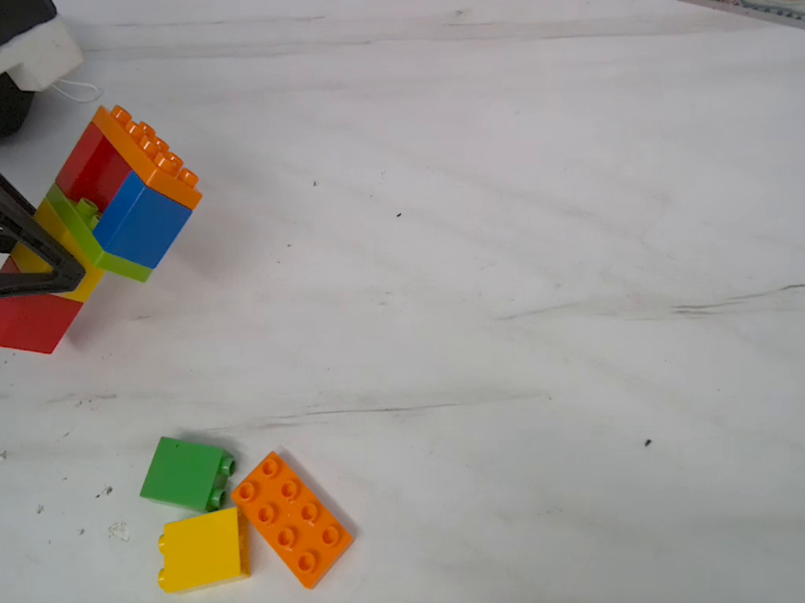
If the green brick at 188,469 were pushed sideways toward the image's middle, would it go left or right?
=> right
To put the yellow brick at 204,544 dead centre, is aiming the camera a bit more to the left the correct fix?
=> yes
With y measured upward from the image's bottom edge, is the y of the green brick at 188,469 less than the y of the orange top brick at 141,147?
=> yes
